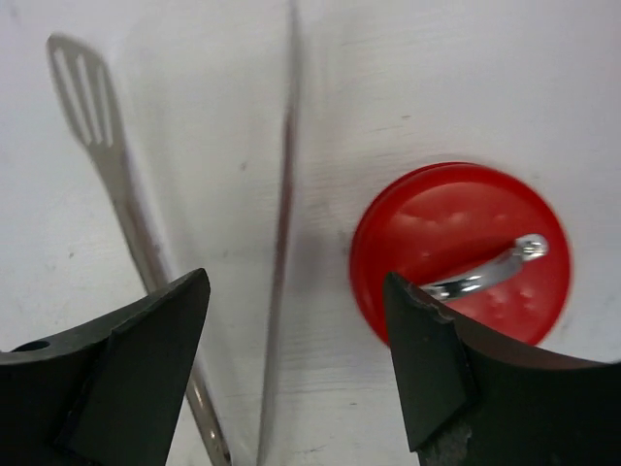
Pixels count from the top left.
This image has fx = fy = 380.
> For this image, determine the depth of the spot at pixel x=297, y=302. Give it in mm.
219 millimeters
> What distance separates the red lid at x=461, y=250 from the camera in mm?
181 millimeters
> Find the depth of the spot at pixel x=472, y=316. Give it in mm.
183 millimeters
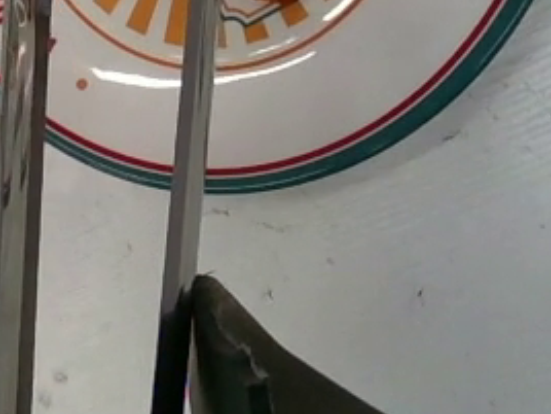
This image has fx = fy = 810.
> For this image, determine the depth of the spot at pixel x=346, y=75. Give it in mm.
249 millimeters
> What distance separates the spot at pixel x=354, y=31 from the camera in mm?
247 millimeters
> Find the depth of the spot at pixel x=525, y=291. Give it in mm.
275 millimeters
